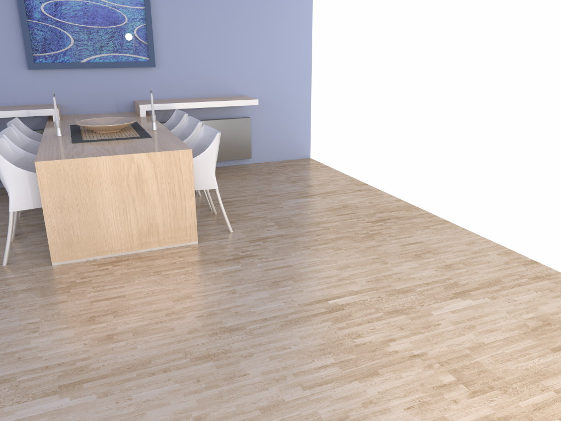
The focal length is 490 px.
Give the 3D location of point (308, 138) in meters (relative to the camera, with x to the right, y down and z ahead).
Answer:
(0.36, -0.94, 6.35)

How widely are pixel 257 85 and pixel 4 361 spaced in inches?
171

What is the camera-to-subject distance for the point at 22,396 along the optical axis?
6.75 feet

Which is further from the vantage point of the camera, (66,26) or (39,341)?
(66,26)

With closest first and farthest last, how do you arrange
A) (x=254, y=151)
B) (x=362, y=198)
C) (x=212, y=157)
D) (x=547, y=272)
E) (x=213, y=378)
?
1. (x=213, y=378)
2. (x=547, y=272)
3. (x=212, y=157)
4. (x=362, y=198)
5. (x=254, y=151)

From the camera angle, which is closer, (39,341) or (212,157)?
(39,341)

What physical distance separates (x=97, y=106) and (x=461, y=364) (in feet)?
14.8

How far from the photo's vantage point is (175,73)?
18.0 feet

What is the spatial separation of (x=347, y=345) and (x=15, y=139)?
3.24 metres

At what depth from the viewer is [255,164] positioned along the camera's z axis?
6.09 metres

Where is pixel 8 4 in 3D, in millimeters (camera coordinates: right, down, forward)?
(-2629, -1989, 4696)

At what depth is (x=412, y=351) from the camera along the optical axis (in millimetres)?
2351

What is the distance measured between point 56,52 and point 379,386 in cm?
454

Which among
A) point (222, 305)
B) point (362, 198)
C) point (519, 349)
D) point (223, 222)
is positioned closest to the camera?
point (519, 349)

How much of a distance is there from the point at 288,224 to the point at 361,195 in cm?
110

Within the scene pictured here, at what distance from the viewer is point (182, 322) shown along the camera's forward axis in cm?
260

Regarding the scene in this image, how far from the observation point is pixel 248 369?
7.29 feet

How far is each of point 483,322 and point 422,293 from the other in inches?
15.8

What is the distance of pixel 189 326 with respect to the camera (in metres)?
2.57

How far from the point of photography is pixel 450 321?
8.54 feet

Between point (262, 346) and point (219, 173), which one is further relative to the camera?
point (219, 173)

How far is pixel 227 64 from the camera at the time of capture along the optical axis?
5.66 metres

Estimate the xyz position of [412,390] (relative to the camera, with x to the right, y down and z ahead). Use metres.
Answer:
(0.56, 0.77, 2.08)
